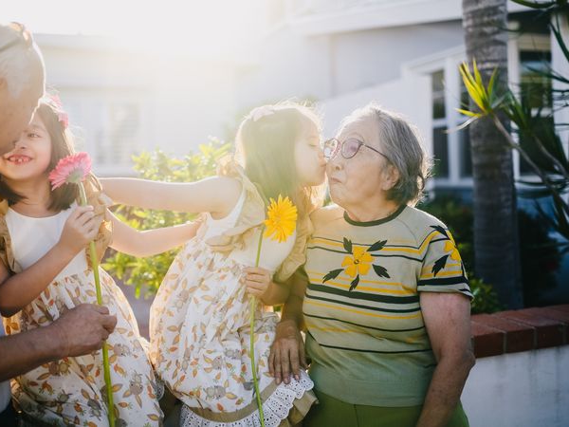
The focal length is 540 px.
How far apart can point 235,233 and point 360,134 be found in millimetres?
643

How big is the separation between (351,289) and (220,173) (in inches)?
28.6

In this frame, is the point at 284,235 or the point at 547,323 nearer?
the point at 284,235

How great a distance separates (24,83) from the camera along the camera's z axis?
1462mm

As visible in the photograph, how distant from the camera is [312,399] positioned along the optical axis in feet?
6.82

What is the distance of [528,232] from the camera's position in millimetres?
6209

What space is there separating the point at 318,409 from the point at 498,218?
2.53 m

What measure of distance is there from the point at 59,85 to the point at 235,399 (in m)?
10.9

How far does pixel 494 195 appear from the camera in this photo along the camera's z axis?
13.4ft

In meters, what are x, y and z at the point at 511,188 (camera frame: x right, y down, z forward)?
(1.72, -0.19, 4.14)

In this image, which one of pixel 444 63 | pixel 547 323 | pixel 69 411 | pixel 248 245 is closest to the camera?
pixel 69 411

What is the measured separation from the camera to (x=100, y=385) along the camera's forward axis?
75.9 inches

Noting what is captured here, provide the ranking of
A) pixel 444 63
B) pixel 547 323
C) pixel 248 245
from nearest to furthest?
pixel 248 245 < pixel 547 323 < pixel 444 63

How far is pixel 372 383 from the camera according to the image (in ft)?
6.67

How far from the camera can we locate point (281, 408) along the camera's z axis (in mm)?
2008

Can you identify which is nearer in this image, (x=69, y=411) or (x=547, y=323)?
(x=69, y=411)

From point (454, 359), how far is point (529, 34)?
26.0 ft

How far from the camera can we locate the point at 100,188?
196 cm

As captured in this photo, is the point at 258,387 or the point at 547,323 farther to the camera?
the point at 547,323

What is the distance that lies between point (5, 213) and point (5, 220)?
3 centimetres

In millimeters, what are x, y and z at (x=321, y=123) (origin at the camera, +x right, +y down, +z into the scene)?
(170, -408, 2469)

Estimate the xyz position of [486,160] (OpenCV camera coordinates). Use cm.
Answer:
(152, -40, 410)

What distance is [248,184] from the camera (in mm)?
2163
